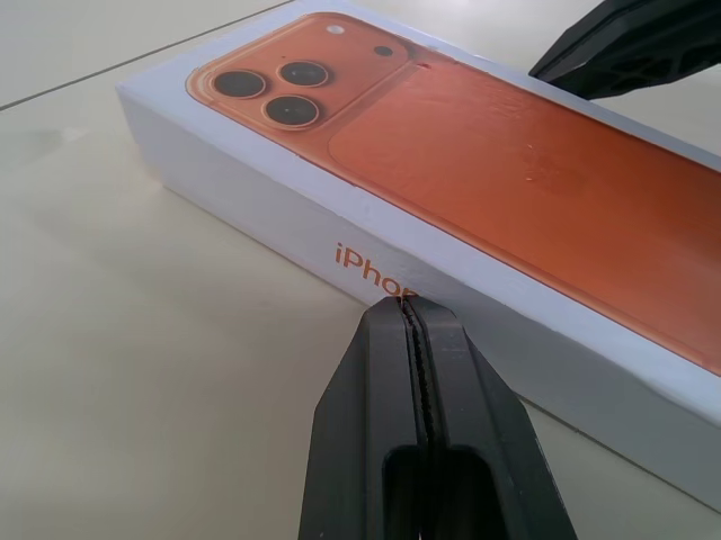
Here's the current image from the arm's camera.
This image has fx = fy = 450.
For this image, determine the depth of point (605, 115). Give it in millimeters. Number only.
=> 142
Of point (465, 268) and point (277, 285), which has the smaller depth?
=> point (465, 268)
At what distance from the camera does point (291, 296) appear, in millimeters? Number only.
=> 123
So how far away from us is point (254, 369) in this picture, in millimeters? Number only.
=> 107
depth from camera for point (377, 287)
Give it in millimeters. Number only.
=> 110
